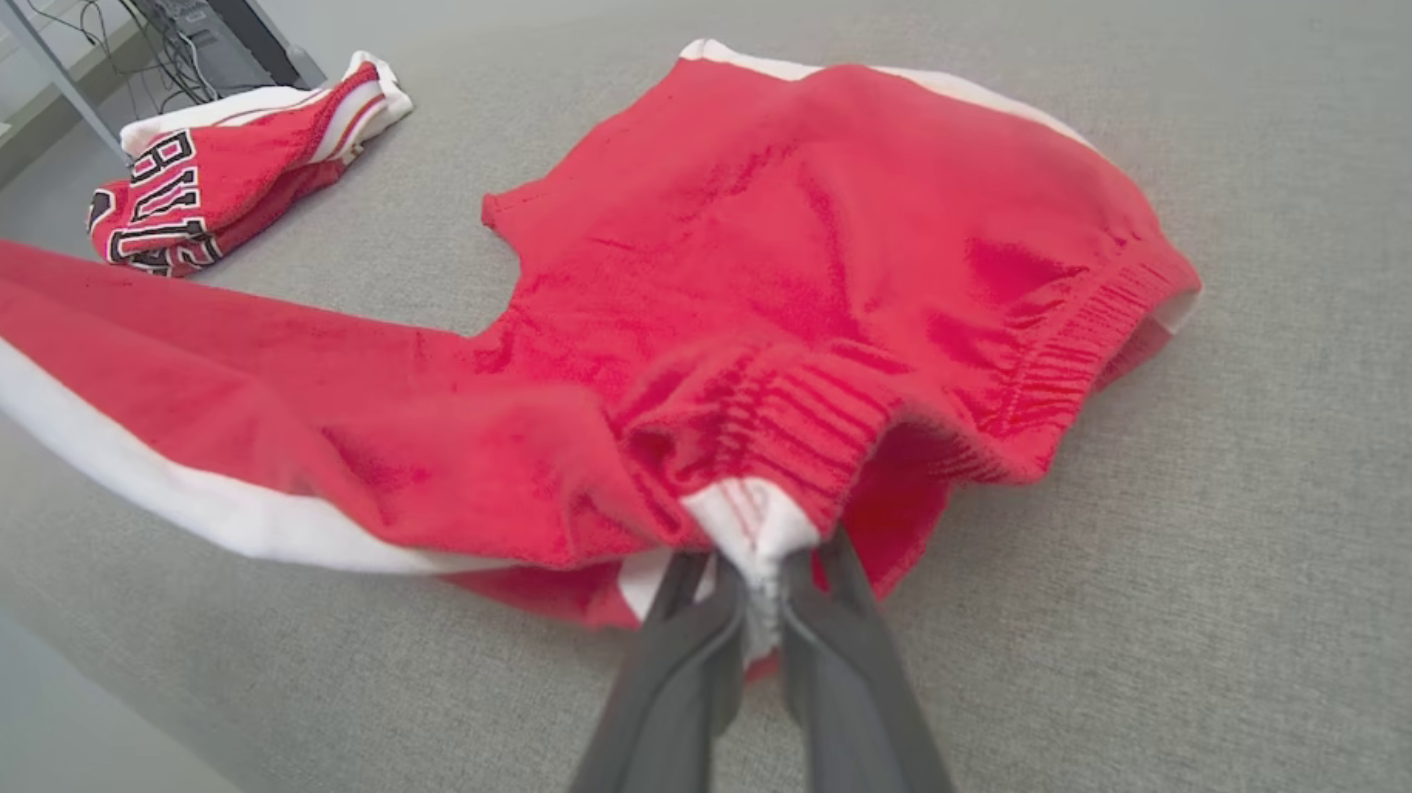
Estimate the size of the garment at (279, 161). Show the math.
Real size: about 17.7 cm
Edges: (90, 220), (383, 129)
Apparent size = sqrt((383 - 90)^2 + (220 - 129)^2) = 307 px
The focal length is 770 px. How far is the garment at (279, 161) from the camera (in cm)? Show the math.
Distance from the camera = focal length * real size / apparent size = 770 * 17.7 / 307 = 44.4 cm
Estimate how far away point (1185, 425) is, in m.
0.20
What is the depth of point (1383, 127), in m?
0.25
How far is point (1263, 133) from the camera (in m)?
0.26
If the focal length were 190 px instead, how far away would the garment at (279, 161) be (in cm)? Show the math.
Distance from the camera = focal length * real size / apparent size = 190 * 17.7 / 307 = 11.0 cm
